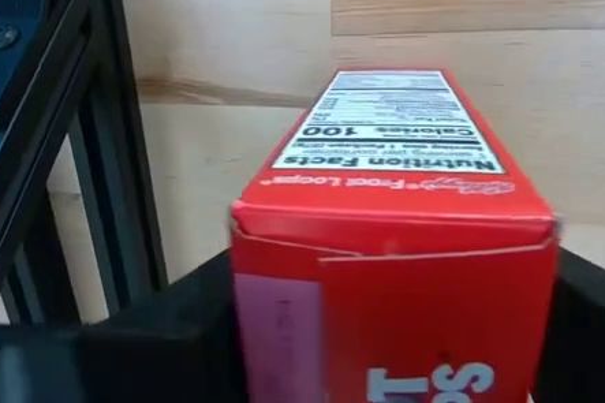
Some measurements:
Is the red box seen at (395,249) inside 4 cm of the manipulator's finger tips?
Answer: nope
